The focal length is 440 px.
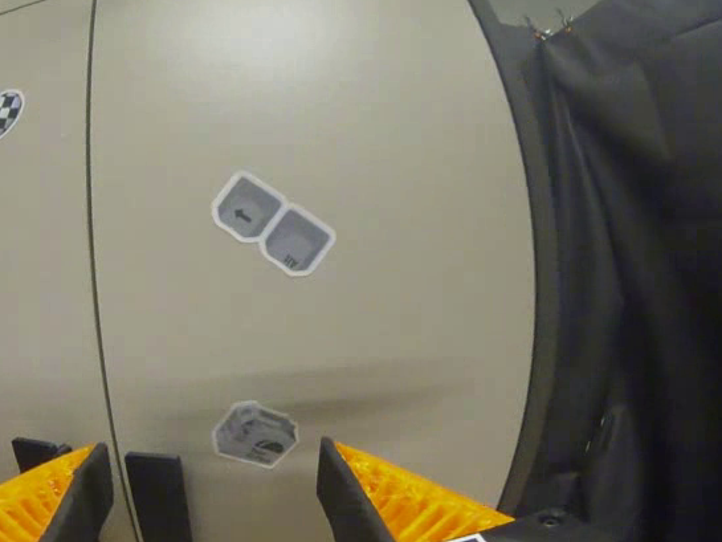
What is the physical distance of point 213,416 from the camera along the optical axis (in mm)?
216

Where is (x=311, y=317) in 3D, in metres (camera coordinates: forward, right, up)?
(0.223, -0.025, -0.028)

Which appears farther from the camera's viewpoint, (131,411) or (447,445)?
(447,445)

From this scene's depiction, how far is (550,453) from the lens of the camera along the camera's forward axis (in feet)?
0.83

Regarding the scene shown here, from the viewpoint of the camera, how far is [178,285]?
0.690 feet

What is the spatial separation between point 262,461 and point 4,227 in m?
0.23

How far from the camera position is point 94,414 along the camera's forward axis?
0.20 metres

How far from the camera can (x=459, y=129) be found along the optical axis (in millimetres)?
234

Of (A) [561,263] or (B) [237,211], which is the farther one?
(A) [561,263]

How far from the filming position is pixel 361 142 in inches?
8.85

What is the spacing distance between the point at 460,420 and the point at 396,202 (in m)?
0.15

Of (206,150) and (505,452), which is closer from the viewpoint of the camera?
(206,150)

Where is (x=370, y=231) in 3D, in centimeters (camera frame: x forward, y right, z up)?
(22.7, 0.6, 2.4)

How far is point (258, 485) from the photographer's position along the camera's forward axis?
22.3 cm

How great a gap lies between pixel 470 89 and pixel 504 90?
0.080ft

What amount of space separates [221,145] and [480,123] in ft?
0.50

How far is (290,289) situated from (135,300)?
86mm

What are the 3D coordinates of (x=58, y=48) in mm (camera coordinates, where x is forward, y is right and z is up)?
(191, -181, 173)

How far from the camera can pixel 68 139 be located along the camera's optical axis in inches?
7.68

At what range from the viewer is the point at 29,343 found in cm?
19.3

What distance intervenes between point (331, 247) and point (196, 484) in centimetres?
18.0
